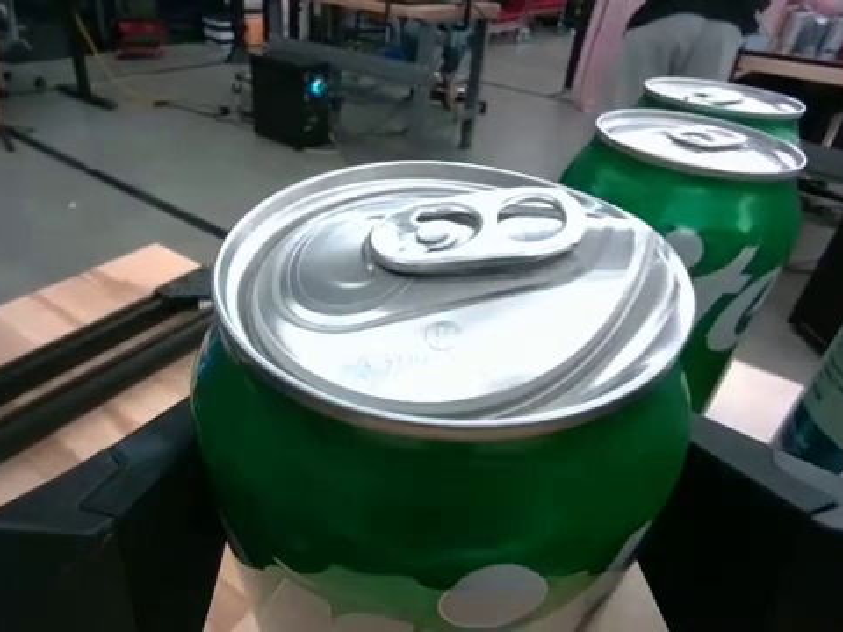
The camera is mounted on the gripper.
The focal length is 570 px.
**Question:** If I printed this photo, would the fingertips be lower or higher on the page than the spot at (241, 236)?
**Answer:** In the photo, the fingertips appear lower than the spot at (241, 236).

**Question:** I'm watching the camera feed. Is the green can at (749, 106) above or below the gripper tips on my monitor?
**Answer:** In the image, the green can at (749, 106) is above the gripper tips.

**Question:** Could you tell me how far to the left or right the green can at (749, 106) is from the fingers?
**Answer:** It comes to 11.5 centimeters to the right.

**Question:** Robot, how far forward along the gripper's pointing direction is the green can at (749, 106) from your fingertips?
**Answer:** 11.0 centimeters or so.

